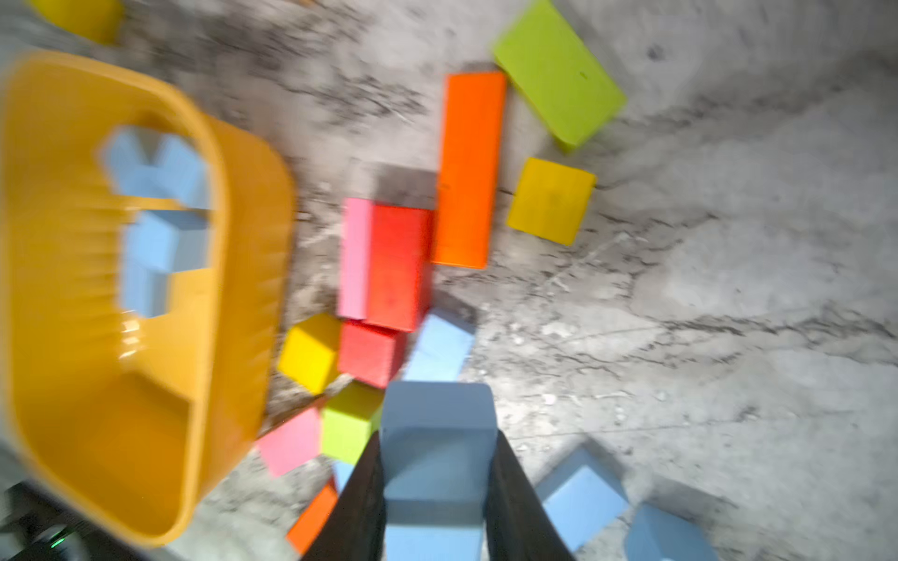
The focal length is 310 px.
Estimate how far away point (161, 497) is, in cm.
20.4
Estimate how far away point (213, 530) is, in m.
0.265
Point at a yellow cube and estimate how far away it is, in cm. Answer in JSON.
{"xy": [553, 193], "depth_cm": 13.7}
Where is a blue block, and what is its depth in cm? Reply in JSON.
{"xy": [581, 493], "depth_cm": 16.5}
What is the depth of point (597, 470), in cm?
16.6
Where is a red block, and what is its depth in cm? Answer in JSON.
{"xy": [372, 347], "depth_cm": 17.0}
